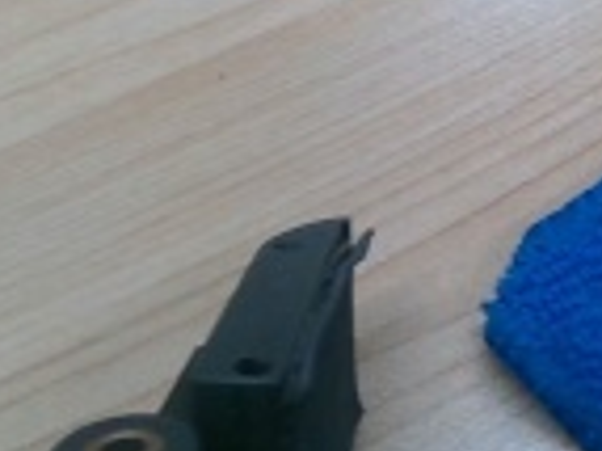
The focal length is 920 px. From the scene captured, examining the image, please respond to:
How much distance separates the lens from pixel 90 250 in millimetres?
127

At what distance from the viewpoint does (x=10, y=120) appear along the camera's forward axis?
0.14 metres

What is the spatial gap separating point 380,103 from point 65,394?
0.06 metres

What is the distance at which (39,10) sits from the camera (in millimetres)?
152

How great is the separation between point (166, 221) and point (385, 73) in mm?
39

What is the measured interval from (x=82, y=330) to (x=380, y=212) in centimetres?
4.1

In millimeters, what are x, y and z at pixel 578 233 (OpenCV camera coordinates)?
(34, 1, 108)

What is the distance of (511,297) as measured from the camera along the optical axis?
112 mm

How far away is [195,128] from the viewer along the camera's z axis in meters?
0.14

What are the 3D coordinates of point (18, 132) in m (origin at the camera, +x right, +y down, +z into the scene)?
(-0.040, -0.013, 0.139)

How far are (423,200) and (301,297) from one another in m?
0.05

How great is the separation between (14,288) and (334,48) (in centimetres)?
5.7

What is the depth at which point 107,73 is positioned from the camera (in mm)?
143

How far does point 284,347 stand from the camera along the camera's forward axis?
0.07m

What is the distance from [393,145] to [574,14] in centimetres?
3.7

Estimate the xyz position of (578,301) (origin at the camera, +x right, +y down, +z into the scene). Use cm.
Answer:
(3.0, 0.8, 9.7)

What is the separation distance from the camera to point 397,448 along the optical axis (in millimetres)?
106

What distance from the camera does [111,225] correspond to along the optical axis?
0.421 feet
